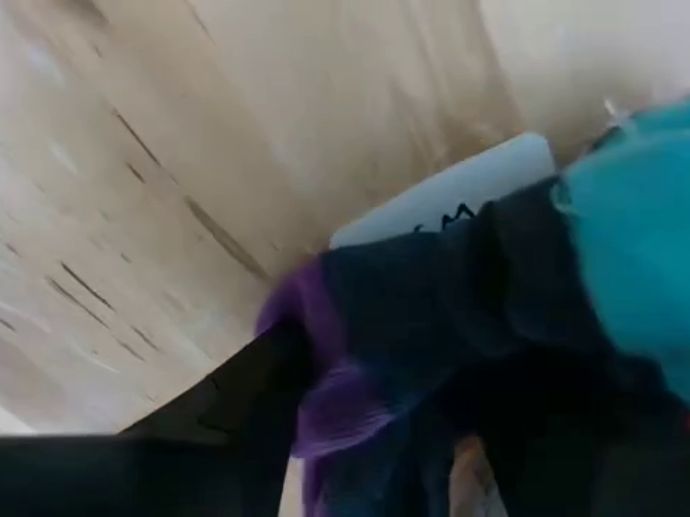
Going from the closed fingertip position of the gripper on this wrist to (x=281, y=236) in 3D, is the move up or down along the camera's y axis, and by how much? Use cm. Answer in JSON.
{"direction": "up", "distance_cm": 2.3}

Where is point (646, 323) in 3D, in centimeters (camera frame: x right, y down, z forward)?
(4.3, 0.9, 6.7)

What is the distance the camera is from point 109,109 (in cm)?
7.5

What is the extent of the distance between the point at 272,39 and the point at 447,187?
0.040 meters

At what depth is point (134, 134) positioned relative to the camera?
0.077 metres

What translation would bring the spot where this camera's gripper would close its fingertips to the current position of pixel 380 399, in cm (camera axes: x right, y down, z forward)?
(-0.3, 0.8, -2.1)

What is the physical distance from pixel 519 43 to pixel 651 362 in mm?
56

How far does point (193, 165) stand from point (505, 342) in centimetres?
6.2

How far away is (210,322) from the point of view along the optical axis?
95mm

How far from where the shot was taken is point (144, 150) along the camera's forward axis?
0.079 metres

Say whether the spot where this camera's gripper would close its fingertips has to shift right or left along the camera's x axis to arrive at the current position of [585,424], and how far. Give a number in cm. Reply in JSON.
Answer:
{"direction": "right", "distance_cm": 2.3}

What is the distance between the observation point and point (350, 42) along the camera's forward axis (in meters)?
0.077

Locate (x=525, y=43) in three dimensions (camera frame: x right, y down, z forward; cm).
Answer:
(3.1, -3.7, 8.1)

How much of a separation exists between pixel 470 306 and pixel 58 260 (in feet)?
0.244

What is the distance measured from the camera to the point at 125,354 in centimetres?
9.5

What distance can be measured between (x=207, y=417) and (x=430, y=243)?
4.8 centimetres

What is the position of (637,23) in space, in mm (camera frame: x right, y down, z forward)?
(52, -42, 83)

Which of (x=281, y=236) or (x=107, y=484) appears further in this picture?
(x=281, y=236)

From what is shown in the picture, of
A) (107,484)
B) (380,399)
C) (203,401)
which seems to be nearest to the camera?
(107,484)

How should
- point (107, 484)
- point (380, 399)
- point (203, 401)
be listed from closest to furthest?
point (107, 484)
point (203, 401)
point (380, 399)

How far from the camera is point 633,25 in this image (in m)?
0.083

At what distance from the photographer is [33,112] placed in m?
0.074

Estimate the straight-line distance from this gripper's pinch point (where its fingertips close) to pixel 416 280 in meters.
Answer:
0.030

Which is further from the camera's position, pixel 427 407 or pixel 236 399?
pixel 427 407

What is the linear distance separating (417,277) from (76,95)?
0.210 ft

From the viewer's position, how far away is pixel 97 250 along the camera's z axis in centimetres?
8.5

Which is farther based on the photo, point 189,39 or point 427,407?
point 427,407
